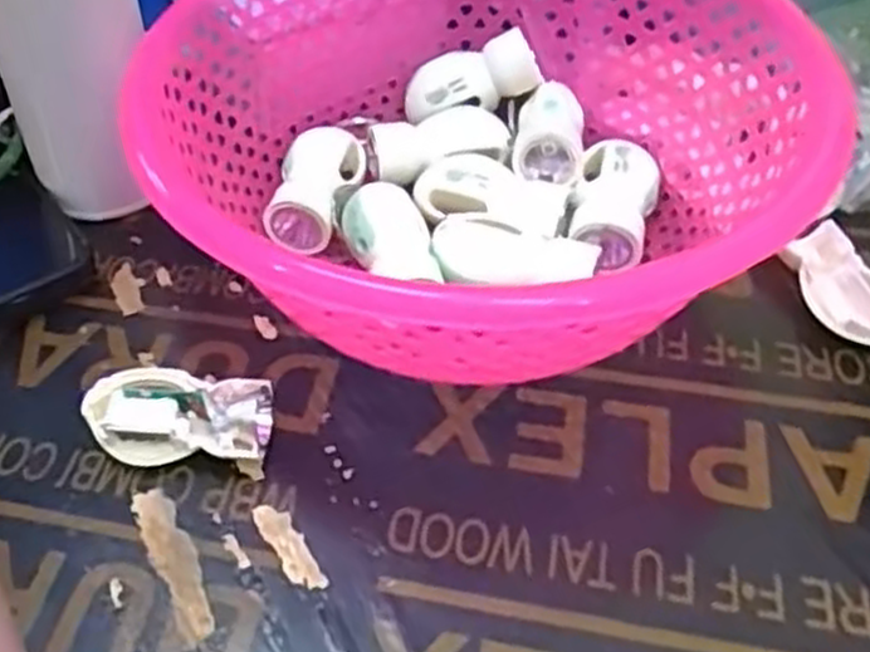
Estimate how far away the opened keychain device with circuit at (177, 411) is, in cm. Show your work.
Edges: (81, 412), (273, 412)
True size ≈ 7.0 cm
Size in the image = 273 - 81 = 192 px
Focal length ≈ 970 px
Depth = focal length · true size / size in the image = 970 · 7.0 / 192 = 35.4 cm
